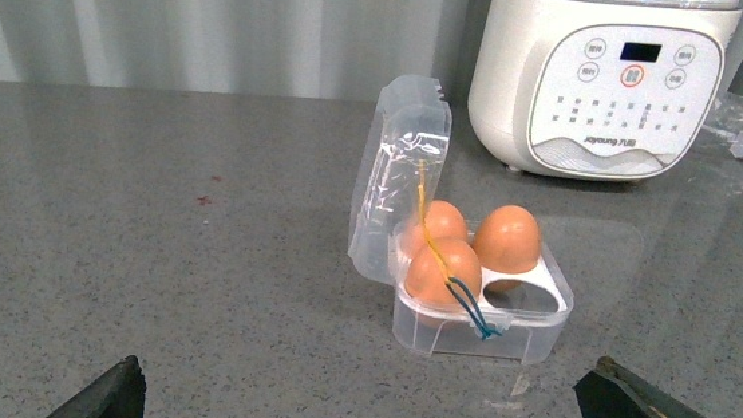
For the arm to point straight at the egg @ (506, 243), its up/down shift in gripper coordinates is 3 inches down.
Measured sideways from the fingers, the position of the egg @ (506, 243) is 4 inches to the right.
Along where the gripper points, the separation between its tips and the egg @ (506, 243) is 8 inches.
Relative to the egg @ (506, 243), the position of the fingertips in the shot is lower.
